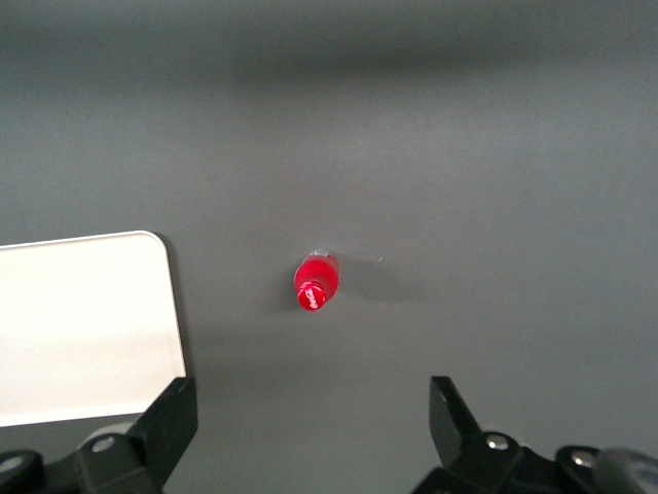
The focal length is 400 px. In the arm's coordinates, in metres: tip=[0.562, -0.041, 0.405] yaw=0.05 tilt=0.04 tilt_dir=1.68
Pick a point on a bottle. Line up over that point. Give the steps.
Bottle: pixel (319, 272)
Spot straight below the gripper: (327, 273)
Offset right in the image ≈ -0.008 m
Offset up in the image ≈ 0.002 m
Image right, in the arm's axes = (cos(yaw), sin(yaw)) = (cos(0.05), sin(0.05)) = (0.999, 0.050)
Image up, in the arm's axes = (-sin(yaw), cos(yaw)) = (-0.050, 0.999)
Move = offset right × image right + offset up × image up = -0.008 × (0.999, 0.050) + 0.002 × (-0.050, 0.999) = (-0.008, 0.002) m
New position = tip + move = (0.562, -0.041) + (-0.008, 0.002) = (0.554, -0.039) m
Distance to move = √((-0.008)² + 0.002²) = 0.008 m
Lined up to begin with (within 0.02 m)? 0.008 < 0.02, so yes
